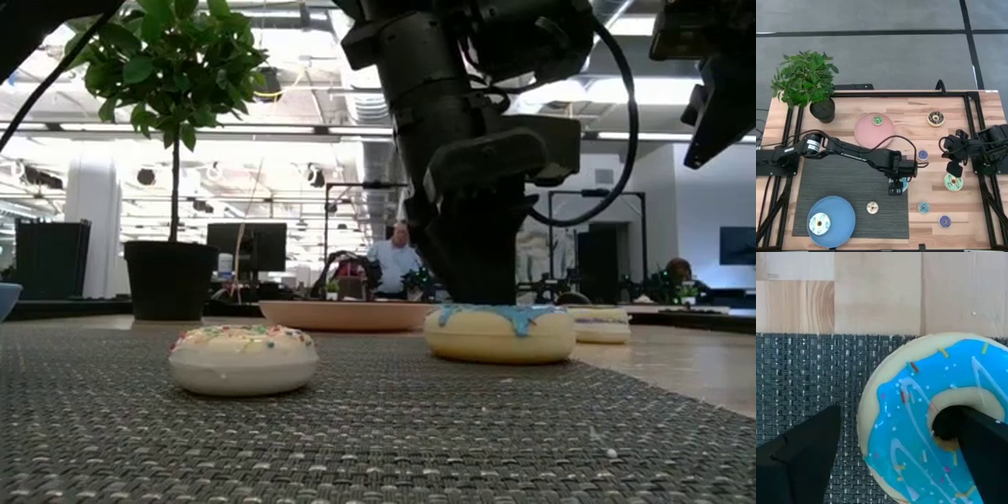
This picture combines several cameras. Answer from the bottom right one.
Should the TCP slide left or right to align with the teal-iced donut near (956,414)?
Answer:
Confirmed: right.
